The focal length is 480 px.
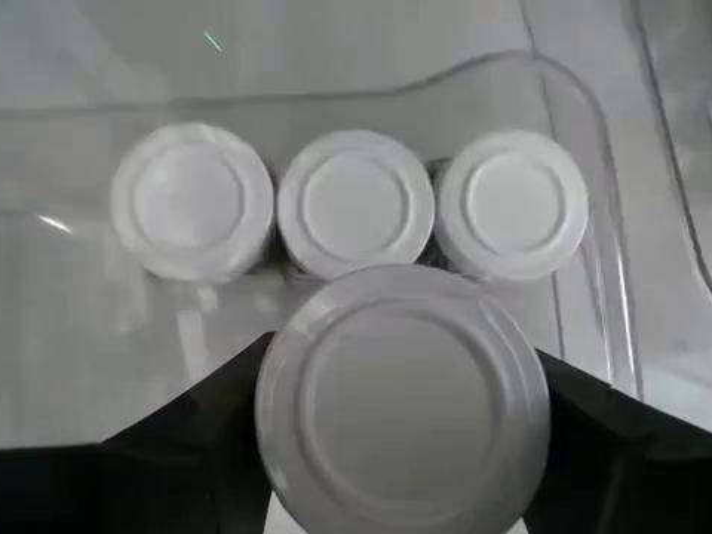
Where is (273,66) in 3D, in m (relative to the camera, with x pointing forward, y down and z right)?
(0.251, -0.105, -0.043)

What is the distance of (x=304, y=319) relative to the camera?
0.251 ft

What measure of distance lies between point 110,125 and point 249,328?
12.5cm

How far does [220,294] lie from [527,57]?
0.687ft

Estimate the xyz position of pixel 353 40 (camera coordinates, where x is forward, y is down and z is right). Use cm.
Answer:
(25.6, -12.1, -0.1)

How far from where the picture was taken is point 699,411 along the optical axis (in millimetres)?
266

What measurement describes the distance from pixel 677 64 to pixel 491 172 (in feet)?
0.700

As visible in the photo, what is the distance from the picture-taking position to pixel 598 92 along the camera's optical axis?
270 millimetres

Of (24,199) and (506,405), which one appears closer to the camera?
(506,405)

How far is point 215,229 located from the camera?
0.434 ft

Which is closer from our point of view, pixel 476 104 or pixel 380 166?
pixel 380 166

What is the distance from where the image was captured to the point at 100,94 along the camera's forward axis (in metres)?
0.240

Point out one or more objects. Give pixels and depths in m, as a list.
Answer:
- white-lidded spice jar (401, 389): 0.074 m

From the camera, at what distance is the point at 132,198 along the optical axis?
13.0 cm

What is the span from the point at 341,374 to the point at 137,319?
0.639 feet

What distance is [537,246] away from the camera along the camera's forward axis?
142 mm

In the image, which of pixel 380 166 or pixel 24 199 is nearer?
pixel 380 166

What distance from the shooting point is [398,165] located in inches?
5.46
